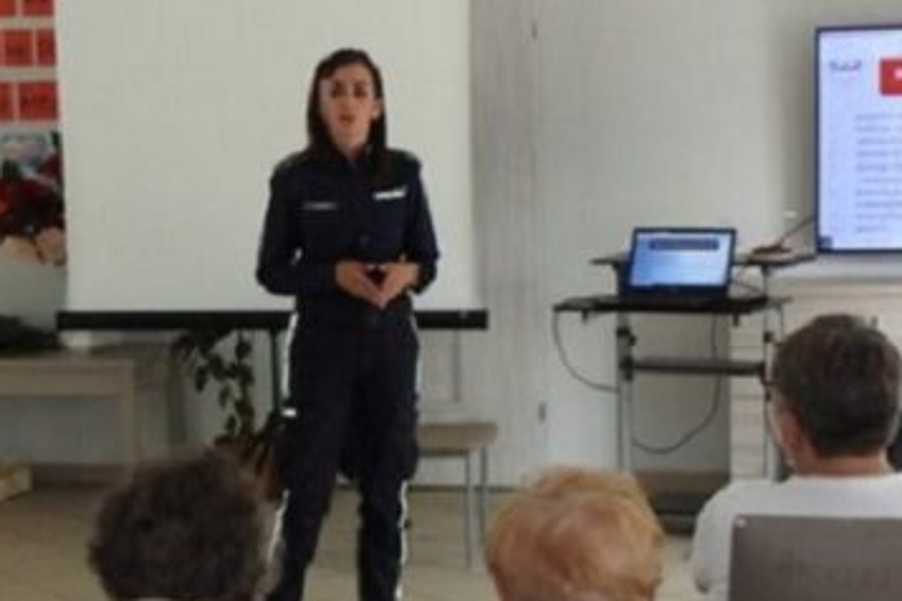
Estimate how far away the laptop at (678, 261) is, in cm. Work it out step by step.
Endpoints: (619, 265), (737, 265)
Actual size ≈ 39.6 cm
Size in pixels = 737 - 619 = 118 px
Focal length ≈ 2220 px
Distance from the camera = focal length * actual size / size in pixels = 2220 * 39.6 / 118 = 745.0 cm
